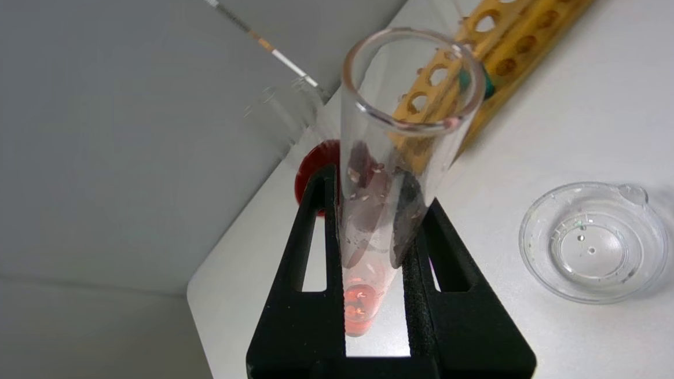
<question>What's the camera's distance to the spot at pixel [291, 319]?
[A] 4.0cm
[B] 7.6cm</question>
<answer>[B] 7.6cm</answer>
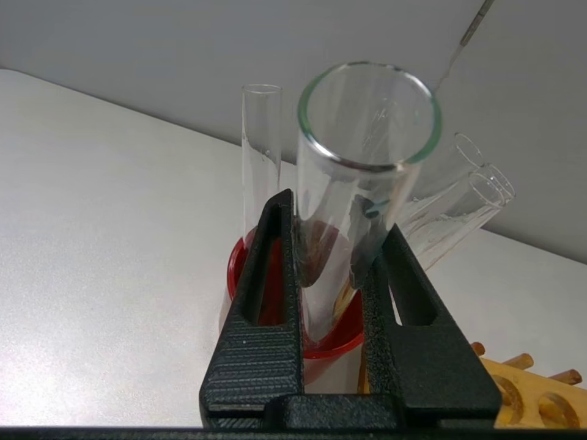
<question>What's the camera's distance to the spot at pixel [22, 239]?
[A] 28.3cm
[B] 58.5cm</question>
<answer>[A] 28.3cm</answer>
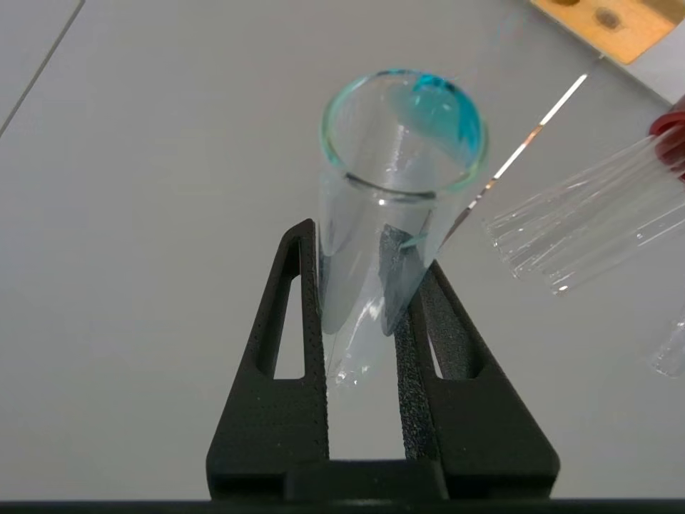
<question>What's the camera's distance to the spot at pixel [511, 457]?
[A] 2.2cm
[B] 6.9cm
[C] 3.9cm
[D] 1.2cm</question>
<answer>[B] 6.9cm</answer>
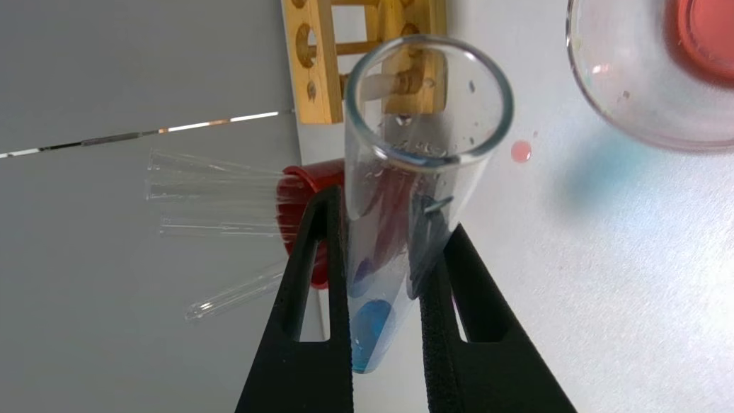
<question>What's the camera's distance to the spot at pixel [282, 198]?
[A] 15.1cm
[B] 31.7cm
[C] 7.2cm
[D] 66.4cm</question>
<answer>[B] 31.7cm</answer>
